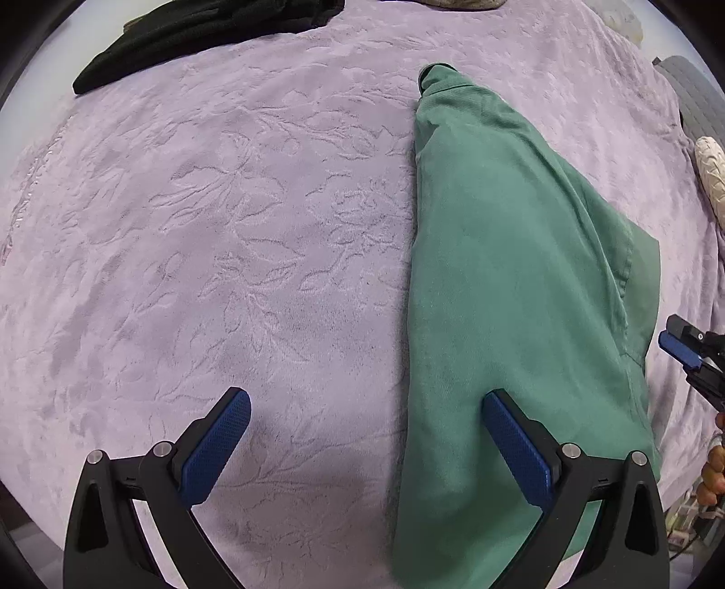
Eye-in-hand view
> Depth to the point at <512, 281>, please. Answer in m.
Estimated at 0.135 meters.
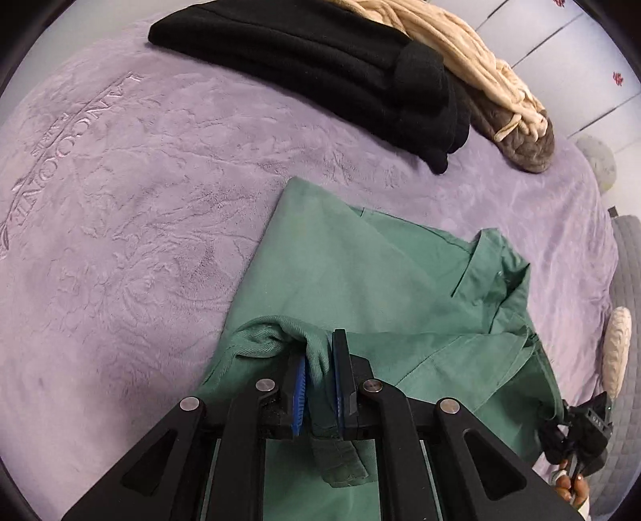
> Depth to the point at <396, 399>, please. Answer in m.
Estimated at 0.067 meters.
